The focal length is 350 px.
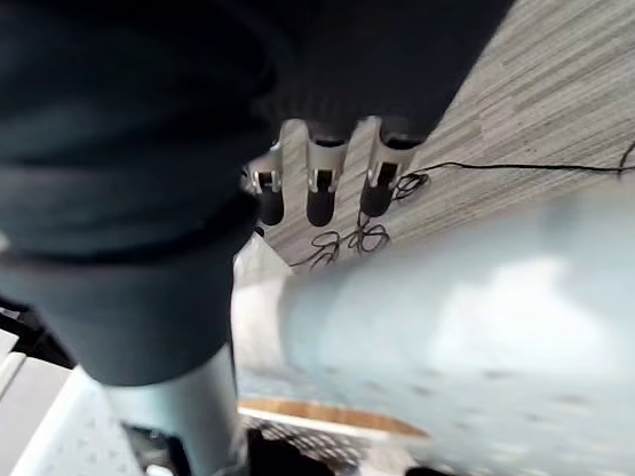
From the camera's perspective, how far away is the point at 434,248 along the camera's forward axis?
0.068 meters

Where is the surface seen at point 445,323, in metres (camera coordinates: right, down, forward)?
(0.022, 0.015, 0.060)

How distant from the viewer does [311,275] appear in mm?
91

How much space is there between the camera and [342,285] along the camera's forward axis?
78 millimetres

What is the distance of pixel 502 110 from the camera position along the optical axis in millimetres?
942

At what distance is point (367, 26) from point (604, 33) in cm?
112.3

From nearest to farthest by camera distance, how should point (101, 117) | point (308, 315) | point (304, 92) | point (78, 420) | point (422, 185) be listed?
point (101, 117)
point (304, 92)
point (308, 315)
point (78, 420)
point (422, 185)

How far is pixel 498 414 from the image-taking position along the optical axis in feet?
0.204

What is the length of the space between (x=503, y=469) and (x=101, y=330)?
9.2 centimetres

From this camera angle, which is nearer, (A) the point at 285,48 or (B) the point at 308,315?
(A) the point at 285,48

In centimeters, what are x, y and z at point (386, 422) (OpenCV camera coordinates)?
(1.8, 4.7, 8.6)

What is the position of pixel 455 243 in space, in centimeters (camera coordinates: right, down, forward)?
(2.6, 0.1, 6.5)

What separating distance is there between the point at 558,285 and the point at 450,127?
112.3cm

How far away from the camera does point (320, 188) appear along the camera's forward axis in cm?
16.3

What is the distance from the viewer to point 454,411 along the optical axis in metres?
0.068

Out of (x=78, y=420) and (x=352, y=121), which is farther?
(x=78, y=420)

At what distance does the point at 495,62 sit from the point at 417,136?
47.81 inches

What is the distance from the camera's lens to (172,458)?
0.059 metres

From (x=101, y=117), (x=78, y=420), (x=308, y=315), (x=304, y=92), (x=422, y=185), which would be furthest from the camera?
(x=422, y=185)

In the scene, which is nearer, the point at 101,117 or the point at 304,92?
the point at 101,117

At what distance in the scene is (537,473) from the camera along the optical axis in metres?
0.075

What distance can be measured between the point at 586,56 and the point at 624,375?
1082 millimetres
